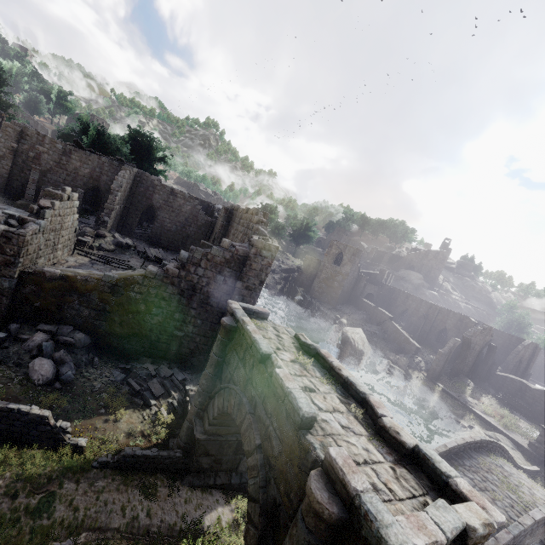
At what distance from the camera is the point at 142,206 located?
29.0 m

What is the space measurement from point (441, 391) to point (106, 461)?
1360 inches

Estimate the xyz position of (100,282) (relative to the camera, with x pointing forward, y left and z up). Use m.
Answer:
(11.86, 7.47, -0.43)

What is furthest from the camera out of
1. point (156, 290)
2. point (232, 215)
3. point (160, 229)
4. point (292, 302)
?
point (292, 302)

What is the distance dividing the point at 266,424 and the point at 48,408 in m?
7.76

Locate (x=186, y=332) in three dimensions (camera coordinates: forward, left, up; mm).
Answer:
(13523, 4247, -2979)

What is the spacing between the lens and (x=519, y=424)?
2825cm

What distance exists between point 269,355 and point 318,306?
42866mm

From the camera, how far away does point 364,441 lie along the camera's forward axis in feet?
17.2

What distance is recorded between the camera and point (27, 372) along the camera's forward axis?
949cm

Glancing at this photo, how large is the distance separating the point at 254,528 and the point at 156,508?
13.2 feet

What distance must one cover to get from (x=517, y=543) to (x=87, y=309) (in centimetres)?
2093

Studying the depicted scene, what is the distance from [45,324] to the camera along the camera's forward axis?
11.4m

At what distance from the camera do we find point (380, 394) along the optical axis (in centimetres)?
2852

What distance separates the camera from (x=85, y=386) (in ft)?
33.6

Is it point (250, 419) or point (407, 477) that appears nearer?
point (407, 477)

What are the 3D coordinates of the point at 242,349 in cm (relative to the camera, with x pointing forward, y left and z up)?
(775, 86, -219)

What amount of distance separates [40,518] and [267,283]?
46621 millimetres

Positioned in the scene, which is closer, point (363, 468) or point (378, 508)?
point (378, 508)

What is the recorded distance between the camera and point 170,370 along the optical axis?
12.8 meters

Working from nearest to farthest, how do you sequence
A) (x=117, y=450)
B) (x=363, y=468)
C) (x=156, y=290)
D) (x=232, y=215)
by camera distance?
(x=363, y=468)
(x=117, y=450)
(x=156, y=290)
(x=232, y=215)

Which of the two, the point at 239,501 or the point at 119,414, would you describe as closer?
the point at 239,501

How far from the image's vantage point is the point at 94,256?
18250 millimetres
